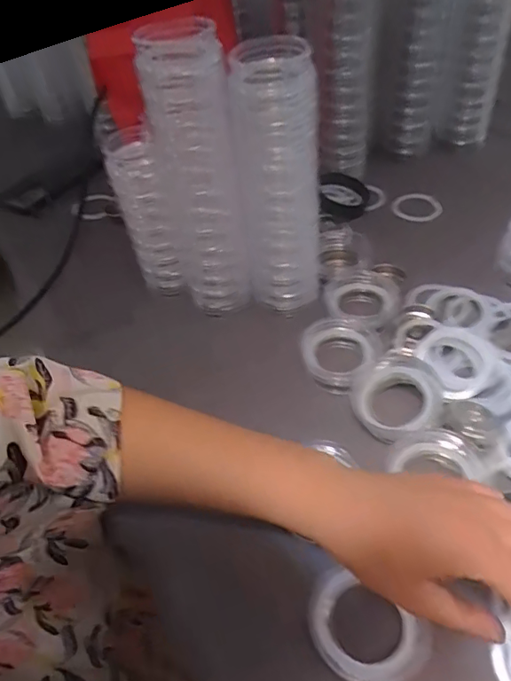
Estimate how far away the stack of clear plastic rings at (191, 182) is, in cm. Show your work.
Opposite edges: (170, 20), (237, 308)
Physical size ≈ 26.0 cm
Size in pixels = √((237 − 170)² + (308 − 20)²) = 296 px
Focal length ≈ 500 px
Depth = focal length × physical size / size in pixels = 500 × 26.0 / 296 = 43.9 cm
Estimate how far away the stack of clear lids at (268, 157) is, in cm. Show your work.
Opposite edges: (271, 35), (275, 309)
Physical size ≈ 24.5 cm
Size in pixels = √((275 − 271)² + (309 − 35)²) = 274 px
Depth = focal length × physical size / size in pixels = 500 × 24.5 / 274 = 44.7 cm
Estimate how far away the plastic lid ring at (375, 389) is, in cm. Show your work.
Opposite edges: (349, 398), (443, 398)
Physical size ≈ 7.5 cm
Size in pixels = 443 − 349 = 94 px
Depth = focal length × physical size / size in pixels = 500 × 7.5 / 94 = 39.9 cm
